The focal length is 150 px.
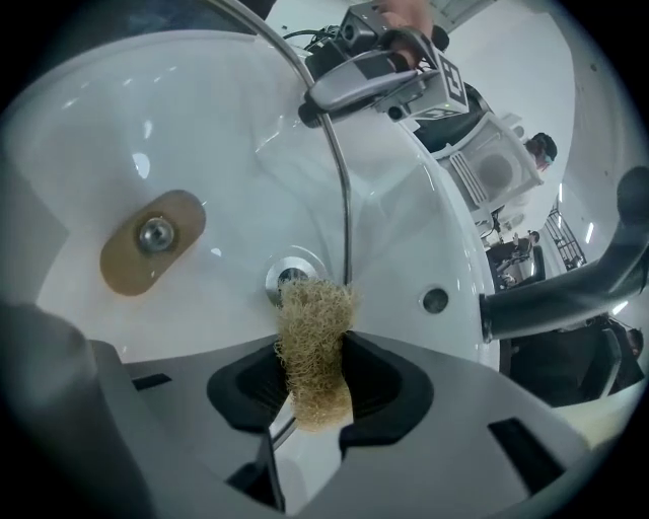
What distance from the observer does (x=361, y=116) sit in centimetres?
18.2

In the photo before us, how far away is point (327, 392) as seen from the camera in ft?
0.27

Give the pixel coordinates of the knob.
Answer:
(153, 240)

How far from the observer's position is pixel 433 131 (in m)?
0.78

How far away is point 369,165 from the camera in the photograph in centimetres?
22.5

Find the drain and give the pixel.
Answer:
[289, 275]

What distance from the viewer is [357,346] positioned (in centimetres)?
7.6

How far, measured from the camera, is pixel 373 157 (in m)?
0.22

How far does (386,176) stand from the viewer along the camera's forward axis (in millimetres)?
221

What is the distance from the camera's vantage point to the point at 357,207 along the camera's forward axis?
0.23m
